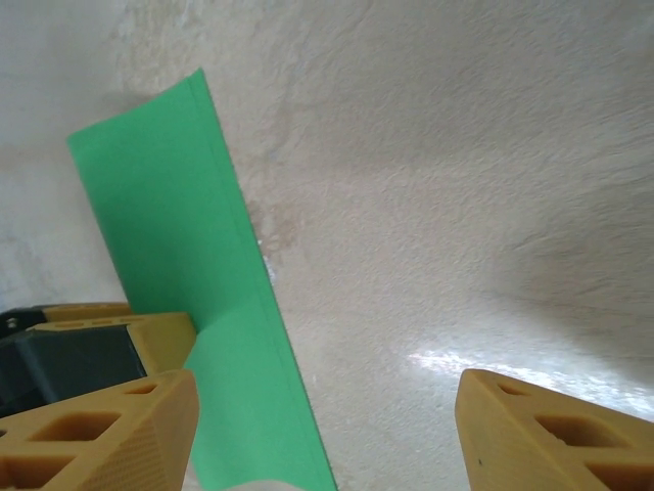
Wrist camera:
closest between pixel (418, 294) and pixel (235, 327):
pixel (418, 294)
pixel (192, 141) z distance from camera:
17.2 cm
distance pixel (562, 335) to pixel (166, 121):
17.2 cm
3D dist pixel (603, 136) to pixel (454, 282):
5.1 cm
nearer the camera, pixel (166, 121) or pixel (454, 282):
pixel (454, 282)
pixel (603, 136) depth (from camera):
8.4 cm
estimated depth of pixel (562, 335):
10.0 cm
